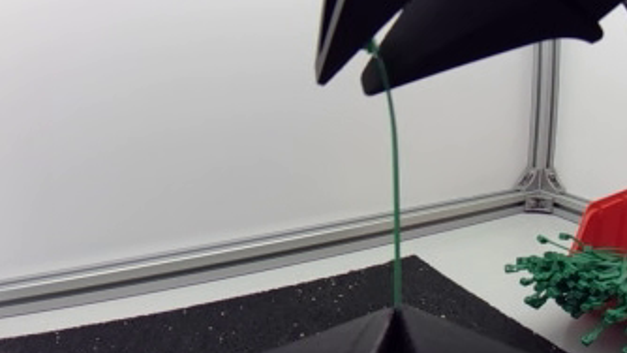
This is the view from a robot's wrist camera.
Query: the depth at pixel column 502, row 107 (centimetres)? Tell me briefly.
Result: Around 72.9 cm.
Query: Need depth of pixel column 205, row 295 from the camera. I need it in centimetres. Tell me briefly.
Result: I'd say 51.3 cm.
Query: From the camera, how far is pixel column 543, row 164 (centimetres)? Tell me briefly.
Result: It's 74.7 cm away.
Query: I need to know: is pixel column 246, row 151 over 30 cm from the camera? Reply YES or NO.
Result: YES
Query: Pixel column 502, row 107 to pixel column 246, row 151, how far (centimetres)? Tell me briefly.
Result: About 47.1 cm.
